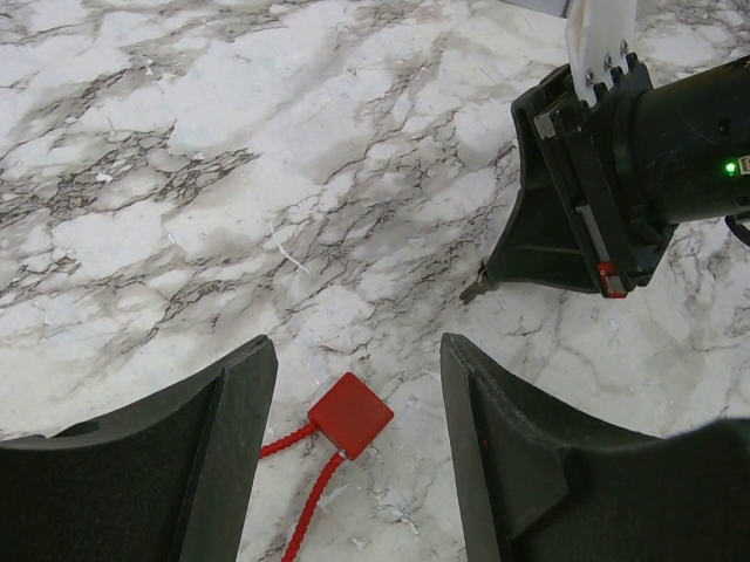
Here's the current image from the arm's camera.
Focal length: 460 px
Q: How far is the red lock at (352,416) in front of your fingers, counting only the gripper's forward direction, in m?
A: roughly 0.016 metres
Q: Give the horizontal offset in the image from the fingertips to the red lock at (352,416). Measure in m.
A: left 0.006 metres
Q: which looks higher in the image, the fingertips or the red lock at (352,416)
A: the fingertips
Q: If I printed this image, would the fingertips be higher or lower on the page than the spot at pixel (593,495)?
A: higher
